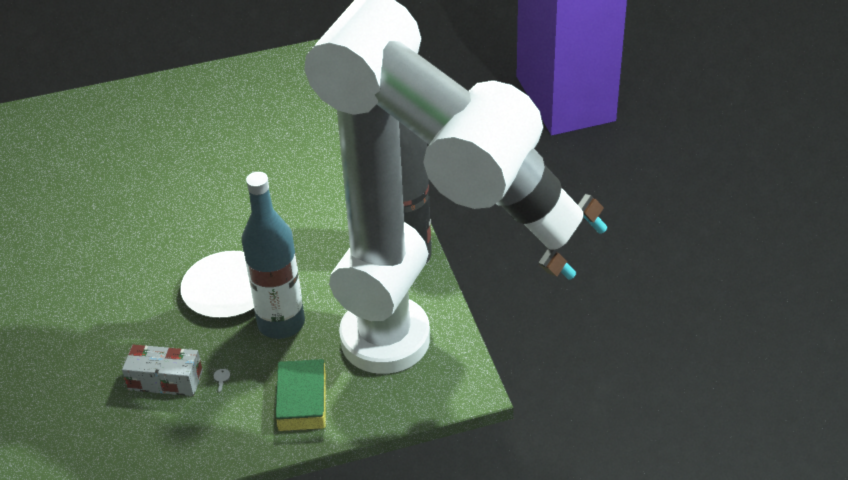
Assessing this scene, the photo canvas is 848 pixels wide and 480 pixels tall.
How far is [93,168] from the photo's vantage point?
2.303 meters

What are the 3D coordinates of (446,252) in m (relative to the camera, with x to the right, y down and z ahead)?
(0.054, 0.030, 3.069)

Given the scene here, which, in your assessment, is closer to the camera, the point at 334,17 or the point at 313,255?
the point at 313,255

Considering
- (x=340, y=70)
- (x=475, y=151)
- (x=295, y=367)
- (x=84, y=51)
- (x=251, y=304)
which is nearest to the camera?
(x=475, y=151)

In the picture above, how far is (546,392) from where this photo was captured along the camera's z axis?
275.0 centimetres

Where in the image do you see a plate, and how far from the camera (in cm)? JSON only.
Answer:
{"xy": [218, 285], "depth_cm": 207.4}

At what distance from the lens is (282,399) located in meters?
1.861

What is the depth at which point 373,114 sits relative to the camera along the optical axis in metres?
1.616

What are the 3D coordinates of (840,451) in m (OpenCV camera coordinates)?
(0.857, 0.435, 2.612)

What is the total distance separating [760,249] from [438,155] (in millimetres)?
1748

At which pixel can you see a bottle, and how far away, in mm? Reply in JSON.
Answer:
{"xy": [271, 265], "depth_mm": 1878}

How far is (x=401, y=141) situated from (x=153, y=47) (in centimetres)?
200.5

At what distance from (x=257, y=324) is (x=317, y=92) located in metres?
0.534

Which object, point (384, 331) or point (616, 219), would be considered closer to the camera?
point (384, 331)

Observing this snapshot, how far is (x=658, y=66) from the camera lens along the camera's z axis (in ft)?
11.715

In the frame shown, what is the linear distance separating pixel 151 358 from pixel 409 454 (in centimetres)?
87.2

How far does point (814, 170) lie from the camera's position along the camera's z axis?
3234mm

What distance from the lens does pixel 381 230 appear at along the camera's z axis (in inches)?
69.27

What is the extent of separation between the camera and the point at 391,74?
1.533 m
